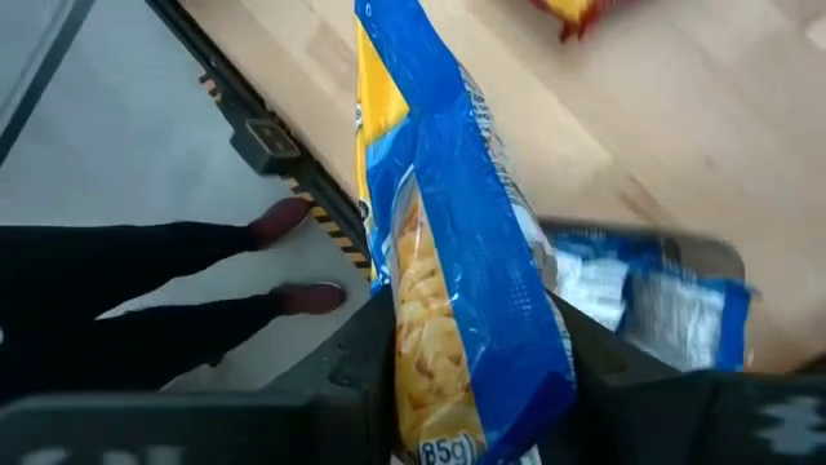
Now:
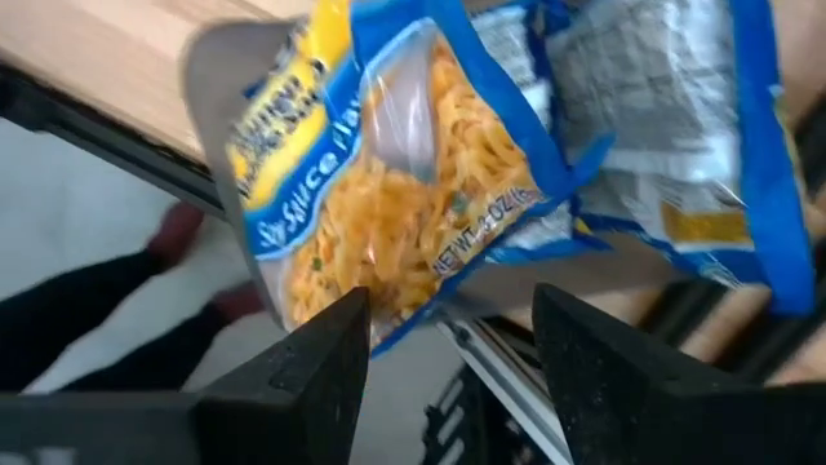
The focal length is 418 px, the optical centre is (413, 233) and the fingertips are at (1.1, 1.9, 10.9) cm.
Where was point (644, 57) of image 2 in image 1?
[678, 320]
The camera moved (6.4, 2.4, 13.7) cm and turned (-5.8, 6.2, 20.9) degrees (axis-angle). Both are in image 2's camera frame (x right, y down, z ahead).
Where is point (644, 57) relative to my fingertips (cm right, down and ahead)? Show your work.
In image 1: (678, 320)
Lens distortion: small
Corrected for the turn = (678, 320) rotated by (5.8, -6.2, -20.9) degrees = (623, 188)
Shift in y = 188 - 57 = 131 px
Pixels from centre = 188 - 233 = -45 px
Depth = (focal length * move down - pixels from centre * move ahead) / shift = (418 * 2.4 - (-45) * 13.7) / 131 = (1003.2 - (-616.5)) / 131 = 1619.7 / 131 = 12.4 cm
Right of the camera = (x - centre x) * depth / focal length = (644 - 413) * 12.4 / 418 = 6.9 cm
Down from the camera = (y - centre y) * depth / focal length = (57 - 233) * 12.4 / 418 = -5.2 cm
From the fingertips = (right, down, depth) - fingertips = (6.9, -5.2, 12.4) - (1.1, 1.9, 10.9) = (5.8, -7.1, 1.5) cm
Between the fingers? no
